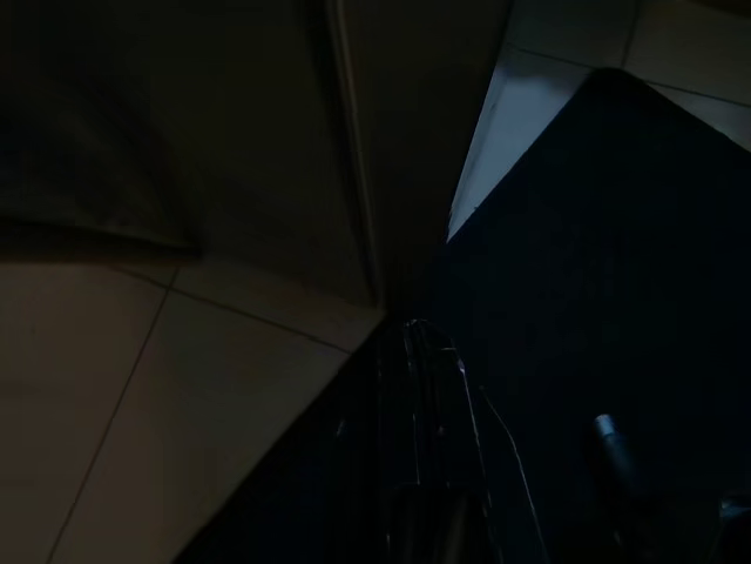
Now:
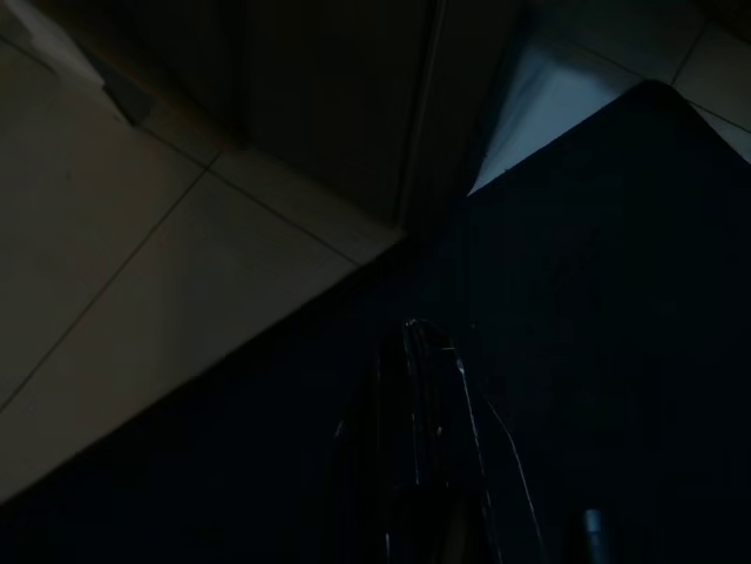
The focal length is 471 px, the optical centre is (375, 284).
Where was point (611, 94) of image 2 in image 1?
[565, 94]
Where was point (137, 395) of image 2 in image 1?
[167, 545]
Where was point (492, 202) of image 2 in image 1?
[470, 250]
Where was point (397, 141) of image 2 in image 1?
[357, 267]
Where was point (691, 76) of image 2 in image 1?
[641, 52]
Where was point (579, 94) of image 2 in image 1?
[530, 104]
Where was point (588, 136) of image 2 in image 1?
[551, 148]
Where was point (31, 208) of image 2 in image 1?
[3, 376]
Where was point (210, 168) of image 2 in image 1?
[173, 286]
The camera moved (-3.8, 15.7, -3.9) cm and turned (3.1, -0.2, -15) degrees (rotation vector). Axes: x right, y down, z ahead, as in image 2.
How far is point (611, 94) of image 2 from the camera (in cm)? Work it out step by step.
Same point in image 1: (565, 94)
Lens distortion: small
With the camera's turn undone = (565, 94) rotated by (-3.1, 0.2, 15) degrees = (602, 177)
Shift in y = 177 − 94 = 83 px
Pixels from centre = 177 − 284 = -107 px
Depth = (focal length × move down − pixels from centre × move ahead) ÷ shift = (471 × 15.7 − (-107) × (-3.9)) ÷ 83 = (7394.7 − 417.3) ÷ 83 = 6977.4 ÷ 83 = 84.1 cm
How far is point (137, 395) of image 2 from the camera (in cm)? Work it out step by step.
Same point in image 1: (167, 545)
Lens distortion: small
With the camera's turn undone = (167, 545) rotated by (-3.1, 0.2, 15) degrees = (98, 513)
Shift in y = 513 − 395 = 118 px
Pixels from centre = 513 − 284 = 229 px
Depth = (focal length × move down − pixels from centre × move ahead) ÷ shift = (471 × 15.7 − 229 × (-3.9)) ÷ 118 = (7394.7 − (-893.1)) ÷ 118 = 8287.8 ÷ 118 = 70.2 cm
